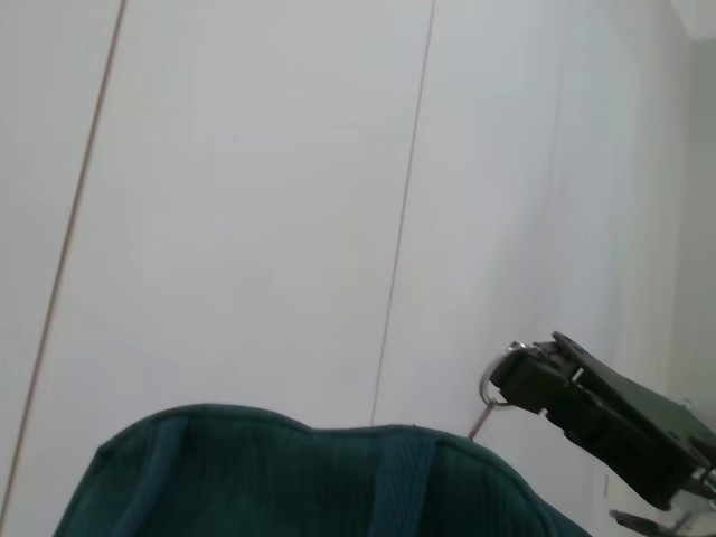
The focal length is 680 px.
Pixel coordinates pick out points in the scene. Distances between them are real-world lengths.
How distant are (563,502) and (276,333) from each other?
680mm

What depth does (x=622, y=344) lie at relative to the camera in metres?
1.285

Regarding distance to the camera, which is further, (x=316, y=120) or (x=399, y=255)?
(x=399, y=255)

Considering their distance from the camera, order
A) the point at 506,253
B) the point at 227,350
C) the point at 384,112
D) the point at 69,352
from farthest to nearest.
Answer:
the point at 506,253, the point at 384,112, the point at 227,350, the point at 69,352

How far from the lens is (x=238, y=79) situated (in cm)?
58.4

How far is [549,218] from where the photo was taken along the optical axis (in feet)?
3.438

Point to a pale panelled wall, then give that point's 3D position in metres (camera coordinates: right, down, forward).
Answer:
[247, 201], at (-0.089, -0.060, 0.590)

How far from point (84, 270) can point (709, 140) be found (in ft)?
4.952

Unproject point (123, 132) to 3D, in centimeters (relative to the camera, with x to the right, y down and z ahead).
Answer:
(-16.6, -10.2, 50.1)

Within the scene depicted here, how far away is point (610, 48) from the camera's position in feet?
4.085

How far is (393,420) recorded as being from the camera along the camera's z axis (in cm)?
74.5

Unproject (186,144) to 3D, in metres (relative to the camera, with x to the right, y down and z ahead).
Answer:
(-0.130, -0.101, 0.543)

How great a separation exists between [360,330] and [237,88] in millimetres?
270

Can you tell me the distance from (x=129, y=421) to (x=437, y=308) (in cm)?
41.5

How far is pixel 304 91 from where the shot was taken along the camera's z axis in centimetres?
64.5

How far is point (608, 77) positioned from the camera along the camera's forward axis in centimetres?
123.4

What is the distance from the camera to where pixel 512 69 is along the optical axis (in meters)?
0.960
